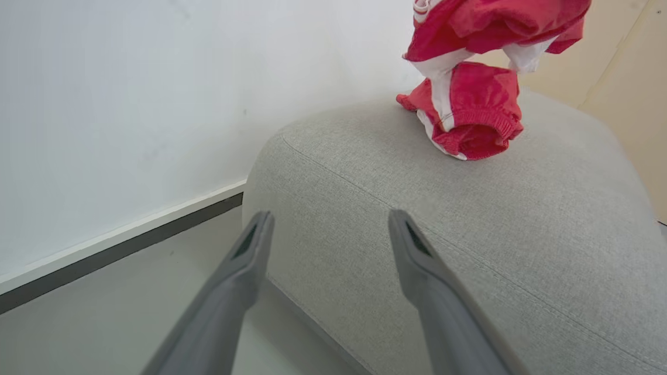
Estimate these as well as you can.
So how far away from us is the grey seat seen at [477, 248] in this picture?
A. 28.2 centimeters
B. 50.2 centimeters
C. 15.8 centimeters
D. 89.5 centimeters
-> A. 28.2 centimeters
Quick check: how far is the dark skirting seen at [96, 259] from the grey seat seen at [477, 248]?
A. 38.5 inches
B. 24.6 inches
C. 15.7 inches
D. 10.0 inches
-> B. 24.6 inches
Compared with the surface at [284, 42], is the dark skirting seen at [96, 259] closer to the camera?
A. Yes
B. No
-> A. Yes
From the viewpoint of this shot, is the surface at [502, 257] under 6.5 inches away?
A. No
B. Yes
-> A. No
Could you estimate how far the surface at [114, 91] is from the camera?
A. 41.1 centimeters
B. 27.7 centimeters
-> A. 41.1 centimeters
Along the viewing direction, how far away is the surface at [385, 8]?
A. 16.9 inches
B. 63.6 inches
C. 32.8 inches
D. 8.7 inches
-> C. 32.8 inches
